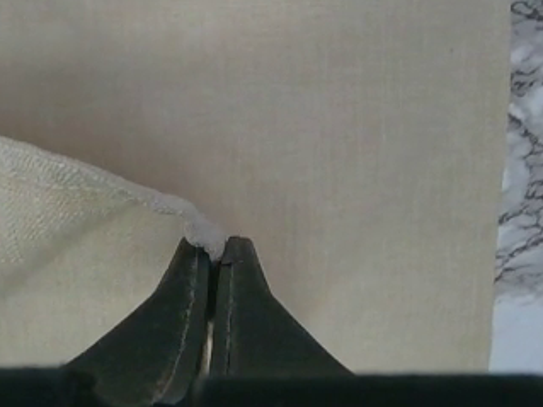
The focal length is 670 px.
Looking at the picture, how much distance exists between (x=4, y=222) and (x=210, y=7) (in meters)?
0.10

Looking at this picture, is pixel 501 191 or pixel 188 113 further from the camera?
pixel 501 191

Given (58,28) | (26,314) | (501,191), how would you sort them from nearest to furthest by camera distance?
(58,28) < (26,314) < (501,191)

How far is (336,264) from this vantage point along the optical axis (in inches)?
9.85

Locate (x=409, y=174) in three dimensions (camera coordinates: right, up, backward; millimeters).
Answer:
(50, 11, -246)

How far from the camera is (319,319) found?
0.26 meters

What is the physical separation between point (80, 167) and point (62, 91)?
0.085ft

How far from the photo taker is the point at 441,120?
243mm

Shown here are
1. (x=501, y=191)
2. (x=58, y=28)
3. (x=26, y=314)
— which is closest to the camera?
(x=58, y=28)

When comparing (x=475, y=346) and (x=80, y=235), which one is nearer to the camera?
(x=80, y=235)

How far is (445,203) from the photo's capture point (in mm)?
253

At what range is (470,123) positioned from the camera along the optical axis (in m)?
0.25

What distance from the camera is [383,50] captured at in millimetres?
231

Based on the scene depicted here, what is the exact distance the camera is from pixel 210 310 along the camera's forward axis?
0.11 meters

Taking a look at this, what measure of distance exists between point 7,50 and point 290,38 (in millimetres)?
93

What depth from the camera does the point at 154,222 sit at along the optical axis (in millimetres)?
229

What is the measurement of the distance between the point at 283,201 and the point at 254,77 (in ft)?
0.15

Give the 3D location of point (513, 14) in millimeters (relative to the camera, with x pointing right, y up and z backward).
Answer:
(86, 68, -238)

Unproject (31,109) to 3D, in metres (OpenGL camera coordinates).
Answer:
(-0.079, 0.031, -0.217)

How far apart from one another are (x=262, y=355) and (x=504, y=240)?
0.656ft

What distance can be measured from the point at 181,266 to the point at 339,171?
0.12 meters

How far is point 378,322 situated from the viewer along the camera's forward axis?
0.856 ft
